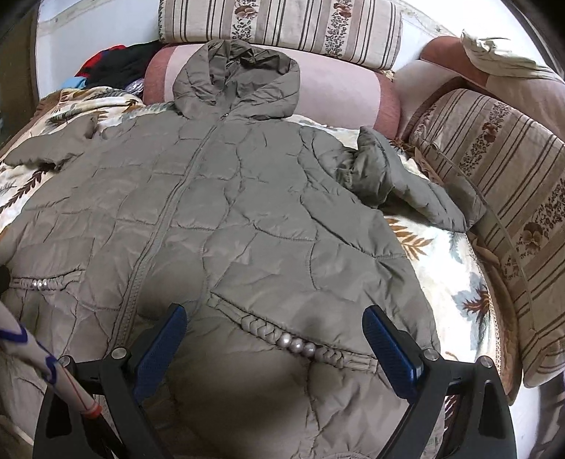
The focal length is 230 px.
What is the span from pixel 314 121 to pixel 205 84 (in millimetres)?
320

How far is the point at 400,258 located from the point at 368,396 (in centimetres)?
14.0

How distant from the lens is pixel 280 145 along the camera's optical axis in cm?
36.6

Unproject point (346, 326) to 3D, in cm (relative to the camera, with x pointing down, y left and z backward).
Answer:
(7.2, -4.8, -15.3)

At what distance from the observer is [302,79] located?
0.516 m

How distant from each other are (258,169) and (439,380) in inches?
11.95

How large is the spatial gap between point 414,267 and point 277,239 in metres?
0.198

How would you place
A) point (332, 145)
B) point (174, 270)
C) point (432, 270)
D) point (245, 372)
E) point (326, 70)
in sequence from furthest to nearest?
1. point (326, 70)
2. point (332, 145)
3. point (432, 270)
4. point (174, 270)
5. point (245, 372)

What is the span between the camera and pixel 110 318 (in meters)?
0.121

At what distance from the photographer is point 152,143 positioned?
29.9cm

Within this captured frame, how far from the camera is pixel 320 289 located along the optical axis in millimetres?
181

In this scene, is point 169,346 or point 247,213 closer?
point 169,346

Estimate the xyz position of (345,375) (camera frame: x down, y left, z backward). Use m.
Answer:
(0.102, -0.046, -0.131)

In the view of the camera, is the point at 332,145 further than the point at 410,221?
Yes

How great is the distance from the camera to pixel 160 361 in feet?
0.227

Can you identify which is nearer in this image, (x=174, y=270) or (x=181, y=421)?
(x=181, y=421)

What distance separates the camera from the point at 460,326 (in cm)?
20.6

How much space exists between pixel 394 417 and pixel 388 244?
168 millimetres

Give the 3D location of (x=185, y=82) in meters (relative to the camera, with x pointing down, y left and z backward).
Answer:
(-0.325, 0.206, -0.382)

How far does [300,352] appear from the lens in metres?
0.139

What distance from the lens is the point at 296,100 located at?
17.71 inches

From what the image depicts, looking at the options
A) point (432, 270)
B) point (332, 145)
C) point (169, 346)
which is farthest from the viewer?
point (332, 145)

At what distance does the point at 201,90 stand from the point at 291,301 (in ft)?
1.485
